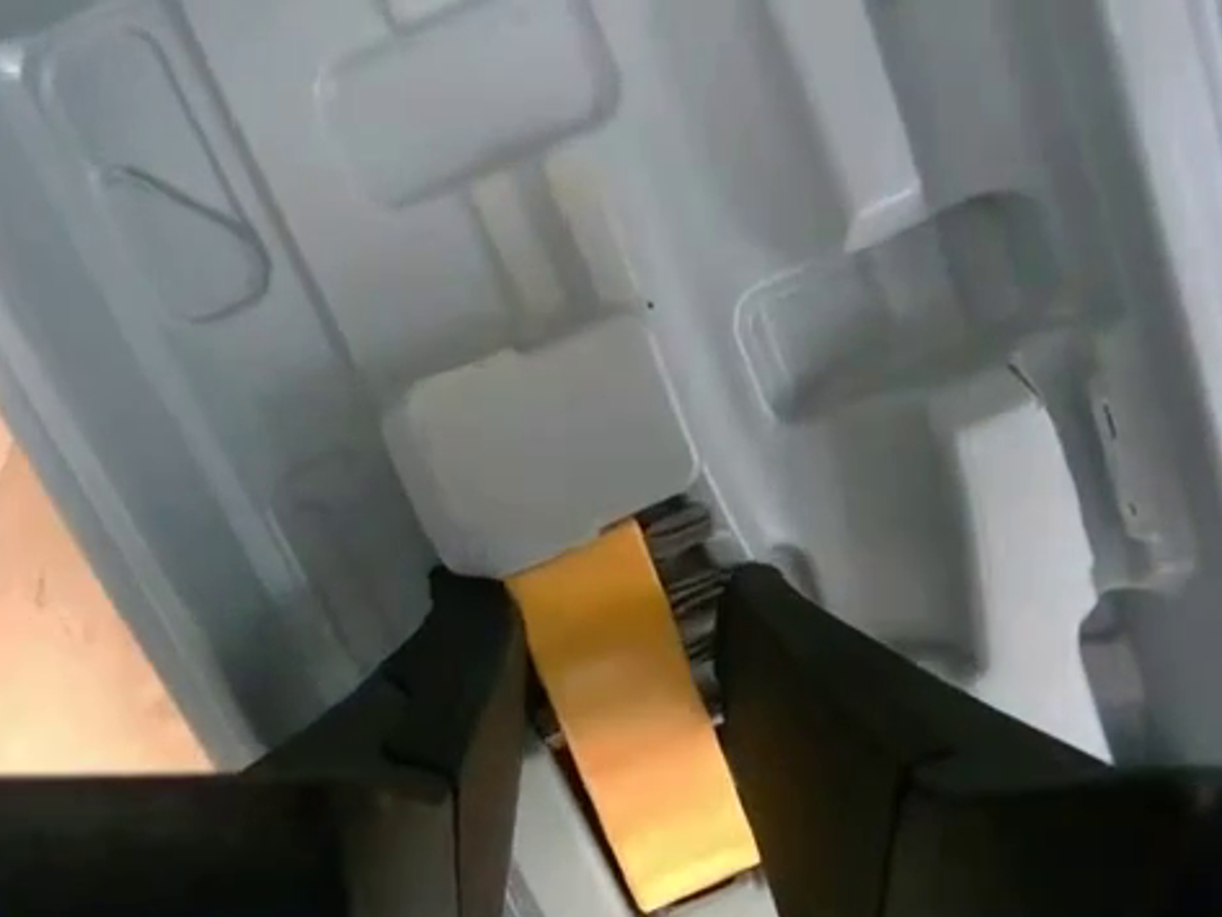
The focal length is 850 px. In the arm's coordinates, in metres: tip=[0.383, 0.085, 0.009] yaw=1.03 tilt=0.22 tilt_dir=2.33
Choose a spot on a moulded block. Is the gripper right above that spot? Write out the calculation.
Moulded block: at (525, 453)
Going straight down, the gripper lands at: (642, 606)
Error right in the picture ≈ -0.015 m
Error up in the picture ≈ 0.021 m
Picture right, in the arm's axes = (cos(yaw), sin(yaw)) = (cos(1.03), sin(1.03)) = (0.515, 0.857)
Picture up, in the arm's axes = (-sin(yaw), cos(yaw)) = (-0.857, 0.515)
Move = error right × picture right + error up × picture up = -0.015 × (0.515, 0.857) + 0.021 × (-0.857, 0.515) = (-0.026, -0.002) m
New position = tip + move = (0.383, 0.085) + (-0.026, -0.002) = (0.357, 0.083) m
Length of the move = √((-0.026)² + (-0.002)²) = 0.026 m
Lined up (within 0.02 m)? 0.026 ≥ 0.02, so no
